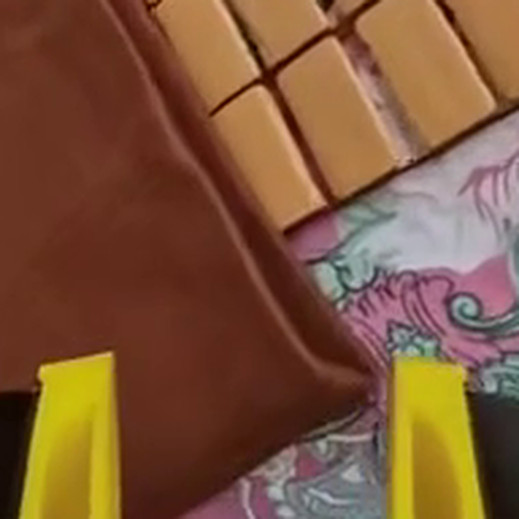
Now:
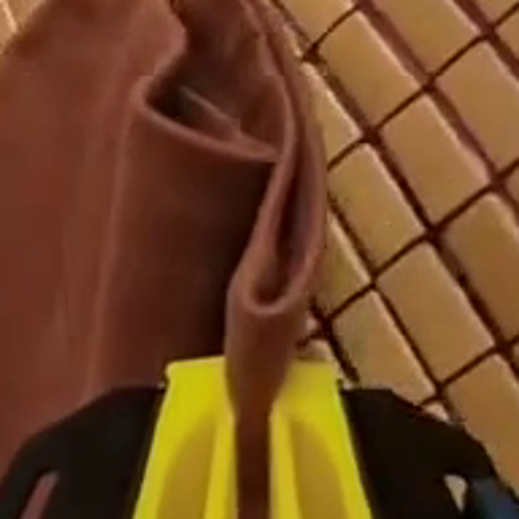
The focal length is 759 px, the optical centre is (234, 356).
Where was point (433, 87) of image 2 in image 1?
out of view
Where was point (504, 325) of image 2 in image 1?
out of view
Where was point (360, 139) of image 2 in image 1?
out of view
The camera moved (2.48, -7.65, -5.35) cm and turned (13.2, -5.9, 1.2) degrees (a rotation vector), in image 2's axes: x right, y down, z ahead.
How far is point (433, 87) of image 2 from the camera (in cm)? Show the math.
Match in image 1: out of view, so can't triangulate
Depth ≈ 18.3 cm
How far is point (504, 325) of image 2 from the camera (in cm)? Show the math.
Match in image 1: out of view, so can't triangulate
Depth ≈ 17.1 cm
